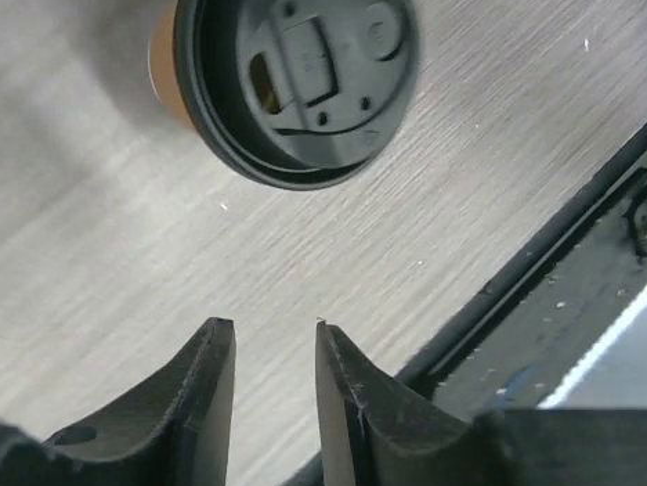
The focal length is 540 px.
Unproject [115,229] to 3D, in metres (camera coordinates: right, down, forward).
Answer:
(-0.096, -0.006, 0.246)

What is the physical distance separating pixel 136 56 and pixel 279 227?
0.111 meters

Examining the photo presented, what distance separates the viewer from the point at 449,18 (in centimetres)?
31.9

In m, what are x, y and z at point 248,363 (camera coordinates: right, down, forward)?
(-0.043, 0.068, 0.304)

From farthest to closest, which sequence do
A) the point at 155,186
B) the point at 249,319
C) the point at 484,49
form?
the point at 484,49
the point at 249,319
the point at 155,186

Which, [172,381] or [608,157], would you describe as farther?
[608,157]

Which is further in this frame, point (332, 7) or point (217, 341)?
point (332, 7)

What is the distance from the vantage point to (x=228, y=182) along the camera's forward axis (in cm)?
27.1

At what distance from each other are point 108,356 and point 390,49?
7.51 inches

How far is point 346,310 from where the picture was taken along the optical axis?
1.094 feet

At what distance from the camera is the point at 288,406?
0.328 m

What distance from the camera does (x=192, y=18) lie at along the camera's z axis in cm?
15.6

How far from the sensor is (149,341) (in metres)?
0.268

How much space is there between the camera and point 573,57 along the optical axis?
38.5 cm

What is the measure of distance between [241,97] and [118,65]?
0.328 ft

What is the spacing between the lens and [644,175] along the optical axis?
47.1cm

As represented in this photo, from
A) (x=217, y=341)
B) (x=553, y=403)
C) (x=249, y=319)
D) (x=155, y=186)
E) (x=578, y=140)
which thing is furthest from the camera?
(x=553, y=403)

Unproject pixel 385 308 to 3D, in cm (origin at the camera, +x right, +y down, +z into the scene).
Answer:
(3.9, 4.2, 35.0)

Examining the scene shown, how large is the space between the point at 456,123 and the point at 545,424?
12.83 inches

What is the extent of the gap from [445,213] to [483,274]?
0.065 m

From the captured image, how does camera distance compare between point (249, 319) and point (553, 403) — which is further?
point (553, 403)

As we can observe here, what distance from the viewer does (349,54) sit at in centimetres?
17.4
